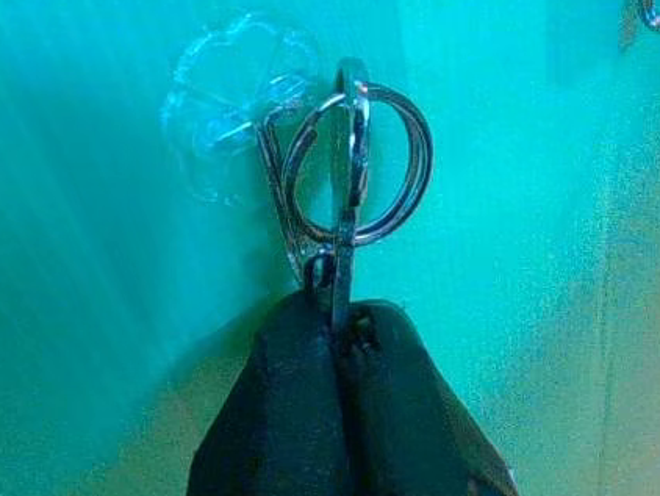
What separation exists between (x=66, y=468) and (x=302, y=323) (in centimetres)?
4.1

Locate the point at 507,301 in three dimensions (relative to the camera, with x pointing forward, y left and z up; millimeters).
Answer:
(133, -36, -11)

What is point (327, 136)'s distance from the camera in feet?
0.299

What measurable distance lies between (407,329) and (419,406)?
0.017 meters

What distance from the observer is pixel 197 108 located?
8.0 centimetres

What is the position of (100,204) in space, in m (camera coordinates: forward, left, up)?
(0.076, 0.028, 0.005)

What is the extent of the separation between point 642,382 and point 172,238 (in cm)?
16.2

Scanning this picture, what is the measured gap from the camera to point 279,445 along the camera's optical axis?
65 millimetres

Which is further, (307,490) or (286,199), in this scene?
(286,199)

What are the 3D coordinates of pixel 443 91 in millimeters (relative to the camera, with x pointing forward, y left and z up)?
(102, -17, 24)

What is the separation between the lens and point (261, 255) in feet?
0.305

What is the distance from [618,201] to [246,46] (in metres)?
0.097

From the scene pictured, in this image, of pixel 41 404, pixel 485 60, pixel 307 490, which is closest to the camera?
pixel 307 490

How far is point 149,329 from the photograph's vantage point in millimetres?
87

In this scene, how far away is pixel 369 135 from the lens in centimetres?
9.7

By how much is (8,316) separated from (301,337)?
0.120 ft

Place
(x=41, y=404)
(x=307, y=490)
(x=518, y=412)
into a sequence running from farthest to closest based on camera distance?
(x=518, y=412) → (x=41, y=404) → (x=307, y=490)

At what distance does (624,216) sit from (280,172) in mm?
93

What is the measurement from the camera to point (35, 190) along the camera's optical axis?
7.0cm

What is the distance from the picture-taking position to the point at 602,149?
13.2cm

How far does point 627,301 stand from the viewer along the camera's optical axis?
0.165 meters

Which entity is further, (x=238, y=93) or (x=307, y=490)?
(x=238, y=93)
